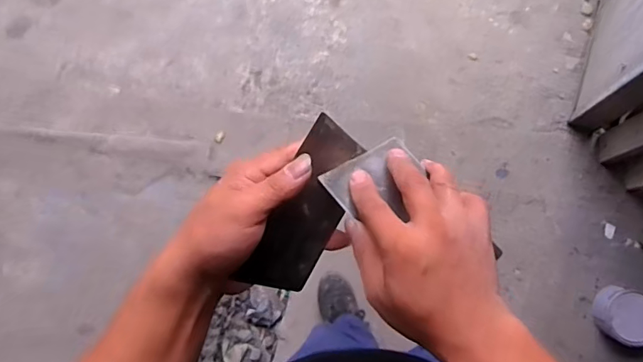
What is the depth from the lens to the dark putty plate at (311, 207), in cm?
38.8
